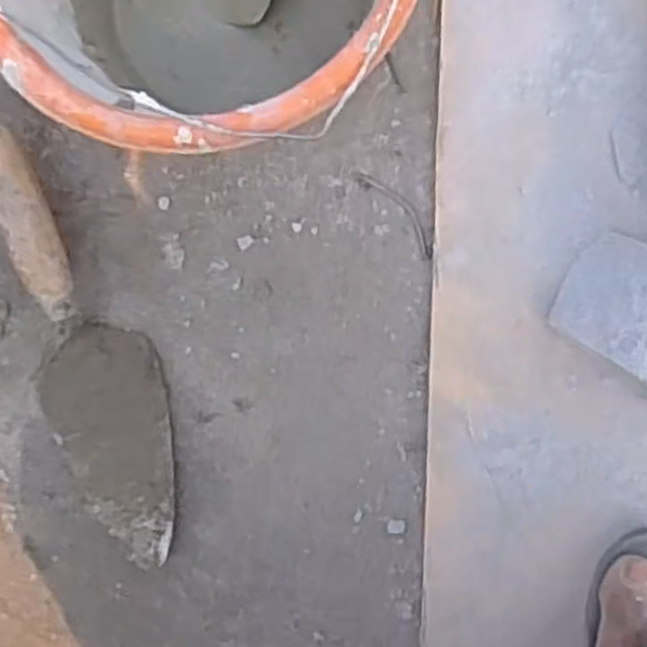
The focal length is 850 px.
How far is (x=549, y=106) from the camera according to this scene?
22.47 inches

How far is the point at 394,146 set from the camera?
0.590m

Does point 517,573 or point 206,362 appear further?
point 206,362

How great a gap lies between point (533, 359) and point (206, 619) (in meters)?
0.284

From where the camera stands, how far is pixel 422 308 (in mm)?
582

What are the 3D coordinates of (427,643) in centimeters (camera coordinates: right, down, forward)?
(6.9, 21.1, 55.8)

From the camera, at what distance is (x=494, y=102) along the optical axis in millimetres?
575

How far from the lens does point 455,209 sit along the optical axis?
1.876ft

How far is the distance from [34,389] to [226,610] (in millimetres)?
205

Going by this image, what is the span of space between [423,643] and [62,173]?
41.2 cm

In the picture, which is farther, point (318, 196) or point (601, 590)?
point (318, 196)

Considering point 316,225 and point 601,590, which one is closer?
point 601,590

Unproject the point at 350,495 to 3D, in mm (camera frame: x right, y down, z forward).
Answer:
(19, 117, 580)

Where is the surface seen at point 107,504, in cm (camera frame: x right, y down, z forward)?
(-14.7, 12.3, 59.0)

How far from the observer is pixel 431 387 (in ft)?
1.852

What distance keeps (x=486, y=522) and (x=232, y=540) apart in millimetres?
173

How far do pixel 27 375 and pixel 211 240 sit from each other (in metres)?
0.162

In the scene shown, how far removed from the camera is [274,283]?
0.599m

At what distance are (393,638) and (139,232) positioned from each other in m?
0.331

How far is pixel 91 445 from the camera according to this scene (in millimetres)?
598

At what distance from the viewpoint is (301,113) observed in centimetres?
43.1
